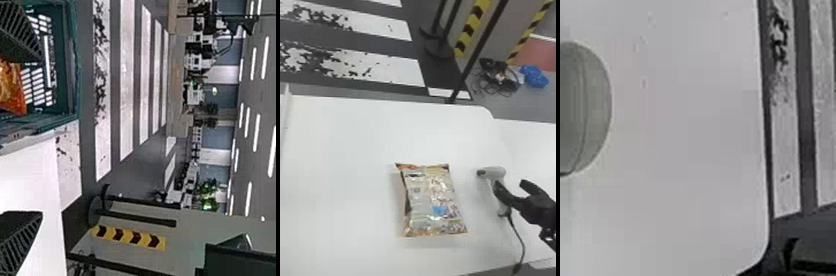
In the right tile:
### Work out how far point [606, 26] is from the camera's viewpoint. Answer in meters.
Around 0.318 meters.

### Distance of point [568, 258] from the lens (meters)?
0.280 meters.

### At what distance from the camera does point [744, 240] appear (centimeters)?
Roughly 48.0 centimeters from the viewpoint.

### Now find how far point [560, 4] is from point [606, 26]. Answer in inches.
Straight line: 1.6 inches.

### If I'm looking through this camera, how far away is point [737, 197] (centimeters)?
Depth: 47.0 centimeters.

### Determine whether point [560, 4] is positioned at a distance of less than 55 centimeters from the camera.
Yes.

